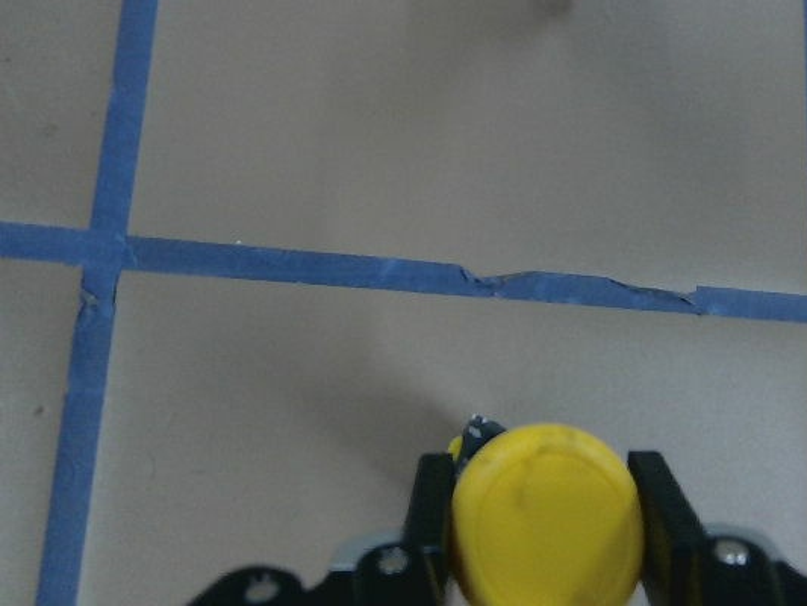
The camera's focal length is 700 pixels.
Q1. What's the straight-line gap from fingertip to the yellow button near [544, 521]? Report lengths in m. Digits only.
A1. 0.023

